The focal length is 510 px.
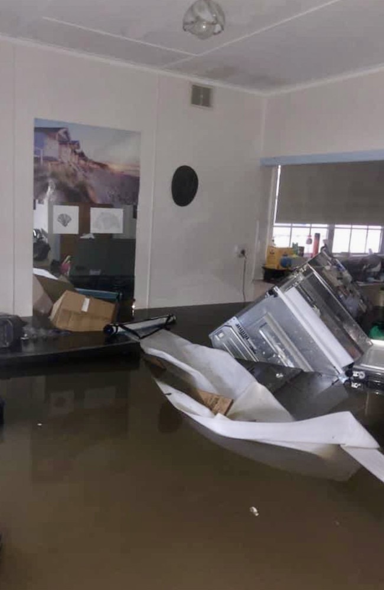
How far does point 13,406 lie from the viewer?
1669mm

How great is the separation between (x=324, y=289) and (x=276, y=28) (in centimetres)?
124

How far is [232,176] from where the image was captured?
371 cm

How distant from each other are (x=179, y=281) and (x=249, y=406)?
6.45ft

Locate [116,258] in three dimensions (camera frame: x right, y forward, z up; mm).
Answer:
(-487, 3311, 239)

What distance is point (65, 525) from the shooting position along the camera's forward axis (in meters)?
1.08

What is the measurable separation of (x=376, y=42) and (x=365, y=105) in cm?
54

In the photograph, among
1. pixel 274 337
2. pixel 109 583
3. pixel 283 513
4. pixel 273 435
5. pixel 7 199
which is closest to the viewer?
pixel 109 583

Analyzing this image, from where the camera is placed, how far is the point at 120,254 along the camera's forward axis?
3.32 meters

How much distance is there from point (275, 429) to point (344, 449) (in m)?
0.20

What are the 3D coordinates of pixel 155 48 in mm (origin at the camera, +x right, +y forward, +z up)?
(-202, 2801, 1352)

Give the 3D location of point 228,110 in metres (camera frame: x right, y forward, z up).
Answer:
(0.25, 3.59, 1.29)

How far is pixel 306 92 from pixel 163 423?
268 centimetres

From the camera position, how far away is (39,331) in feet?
7.91

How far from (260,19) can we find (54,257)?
1724 mm

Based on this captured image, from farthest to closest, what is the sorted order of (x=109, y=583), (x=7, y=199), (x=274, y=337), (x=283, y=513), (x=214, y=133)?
(x=214, y=133) > (x=7, y=199) > (x=274, y=337) > (x=283, y=513) > (x=109, y=583)

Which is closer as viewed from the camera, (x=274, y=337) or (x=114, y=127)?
(x=274, y=337)

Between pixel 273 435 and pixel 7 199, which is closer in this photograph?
pixel 273 435

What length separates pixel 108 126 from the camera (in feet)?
10.3

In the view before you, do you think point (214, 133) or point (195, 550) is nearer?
point (195, 550)

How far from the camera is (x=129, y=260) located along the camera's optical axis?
3.36 m

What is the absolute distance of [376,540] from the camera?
1098 millimetres

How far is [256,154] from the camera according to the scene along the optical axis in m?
3.79
